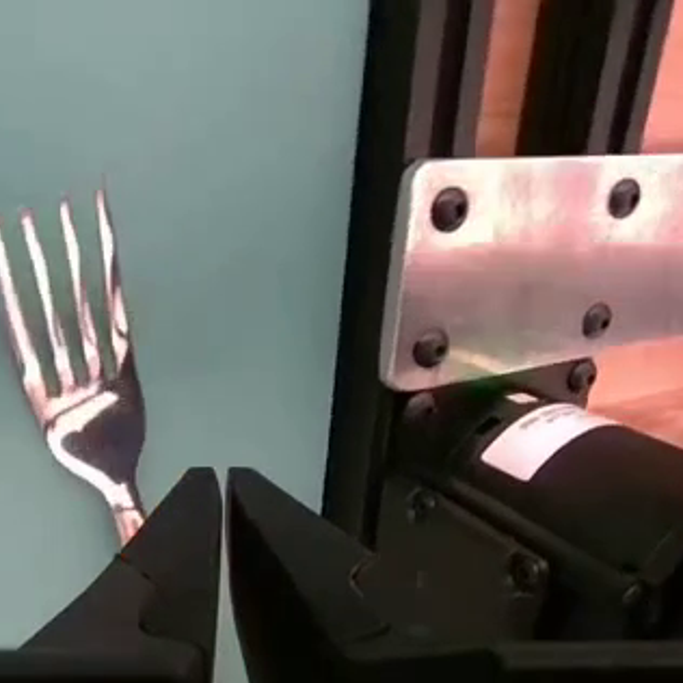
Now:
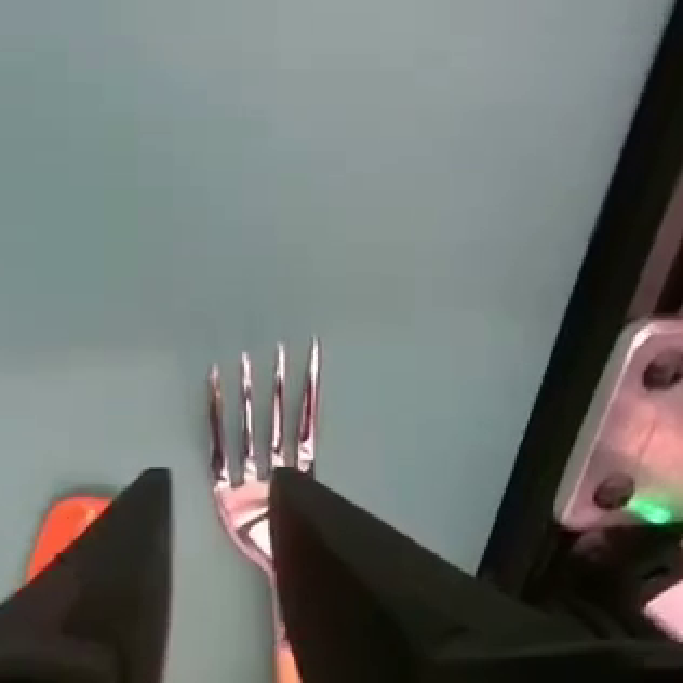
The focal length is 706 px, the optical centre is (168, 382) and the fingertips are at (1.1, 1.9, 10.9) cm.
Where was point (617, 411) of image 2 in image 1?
[415, 260]
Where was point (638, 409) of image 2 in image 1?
[434, 256]
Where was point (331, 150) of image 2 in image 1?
out of view
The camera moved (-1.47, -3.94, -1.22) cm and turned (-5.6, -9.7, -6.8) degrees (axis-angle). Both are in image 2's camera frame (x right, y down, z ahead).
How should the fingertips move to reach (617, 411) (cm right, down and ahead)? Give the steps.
Same point in image 1: (415, 260)
Lens distortion: small
Without the rotation = (415, 260) rotated by (5.6, 9.7, 6.8) degrees = (585, 216)
Parallax in y = 216 - 411 = -195 px
Pixels from centre = 216 - 382 = -166 px
Depth = (focal length * move down - pixels from centre * move ahead) / parallax = (706 * (-3.94) - (-166) * (-1.22)) / (-195) = (-2781.64 - 202.52) / (-195) = -2984.16 / (-195) = 15.3 cm
Right of the camera = (x - centre x) * depth / focal length = (617 - 168) * 15.3 / 706 = 9.7 cm
Down from the camera = (y - centre y) * depth / focal length = (411 - 382) * 15.3 / 706 = 0.6 cm
Offset = (right, down, depth) - fingertips = (9.7, 0.6, 15.3) - (1.1, 1.9, 10.9) = (8.6, -1.3, 4.4) cm
Would closing now pinch that exact spot? no
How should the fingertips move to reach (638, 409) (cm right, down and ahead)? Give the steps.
Same point in image 1: (434, 256)
Lens distortion: small
Without the rotation = (434, 256) rotated by (5.6, 9.7, 6.8) degrees = (608, 213)
Parallax in y = 213 - 409 = -196 px
Pixels from centre = 213 - 382 = -169 px
Depth = (focal length * move down - pixels from centre * move ahead) / parallax = (706 * (-3.94) - (-169) * (-1.22)) / (-196) = (-2781.64 - 206.18) / (-196) = -2987.82 / (-196) = 15.2 cm
Right of the camera = (x - centre x) * depth / focal length = (638 - 168) * 15.2 / 706 = 10.1 cm
Down from the camera = (y - centre y) * depth / focal length = (409 - 382) * 15.2 / 706 = 0.6 cm
Offset = (right, down, depth) - fingertips = (10.1, 0.6, 15.2) - (1.1, 1.9, 10.9) = (9.0, -1.3, 4.3) cm
Would closing now pinch that exact spot? no
